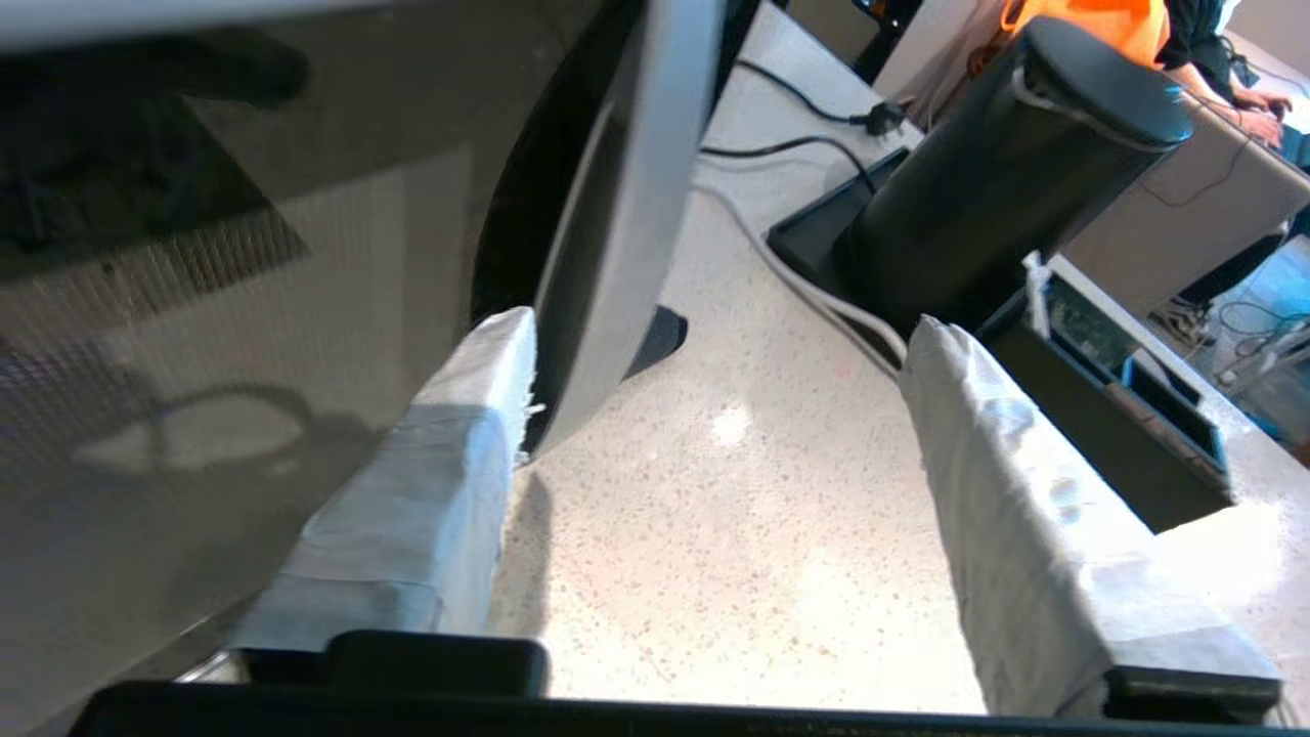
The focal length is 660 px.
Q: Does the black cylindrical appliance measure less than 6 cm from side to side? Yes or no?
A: No
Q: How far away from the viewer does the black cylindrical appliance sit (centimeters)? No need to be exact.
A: Roughly 39 cm
